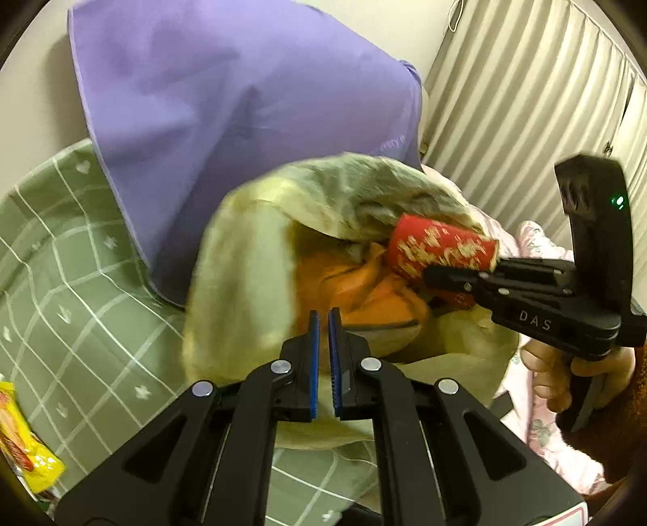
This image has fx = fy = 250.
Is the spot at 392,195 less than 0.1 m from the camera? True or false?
false

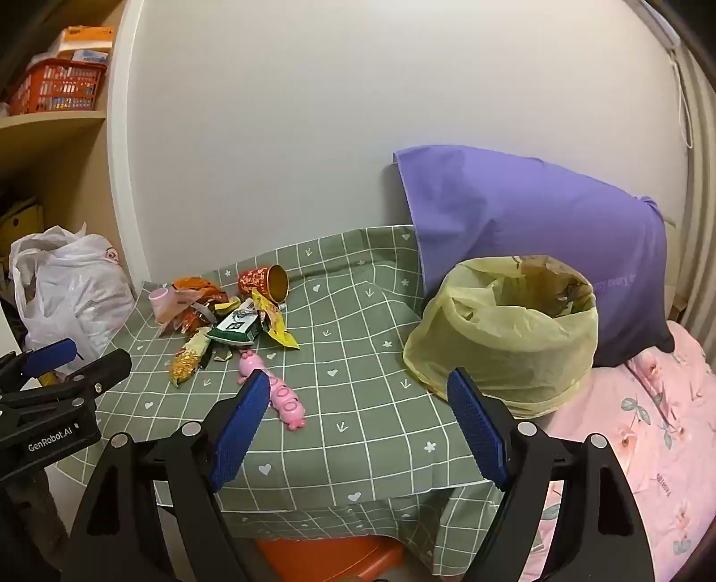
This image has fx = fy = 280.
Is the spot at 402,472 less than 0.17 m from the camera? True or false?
false

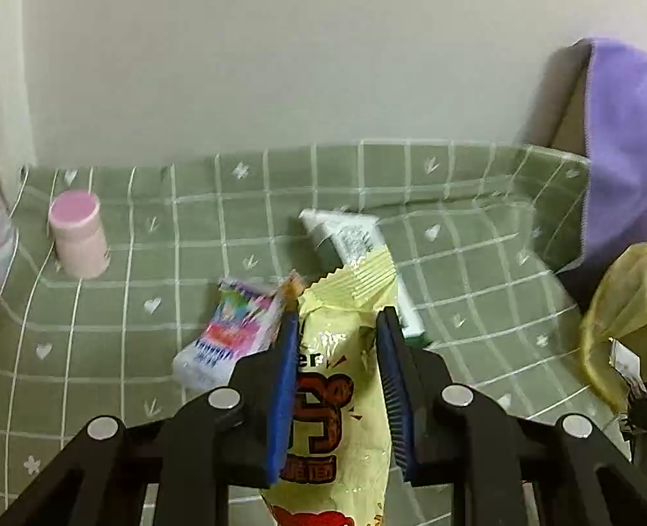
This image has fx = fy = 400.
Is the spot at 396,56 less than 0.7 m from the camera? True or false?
true

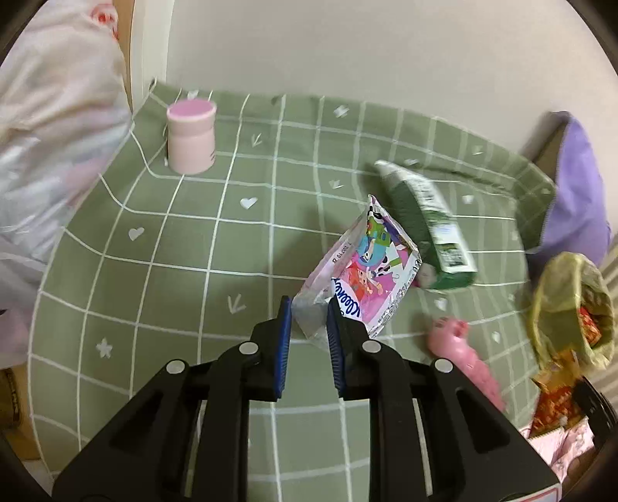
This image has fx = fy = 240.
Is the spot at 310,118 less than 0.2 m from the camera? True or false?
false

